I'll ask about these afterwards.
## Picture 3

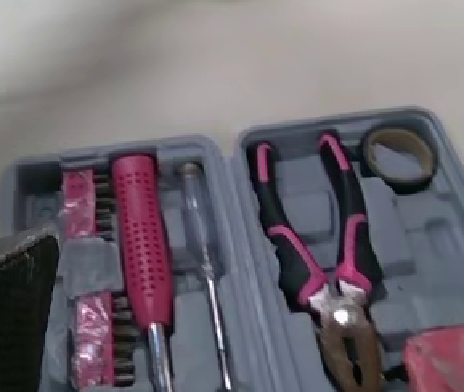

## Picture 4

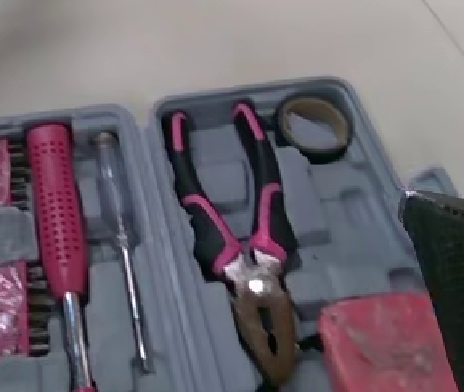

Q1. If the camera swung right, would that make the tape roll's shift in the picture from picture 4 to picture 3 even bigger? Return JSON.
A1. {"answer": "no"}

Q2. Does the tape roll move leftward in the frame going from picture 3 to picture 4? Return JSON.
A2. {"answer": "yes"}

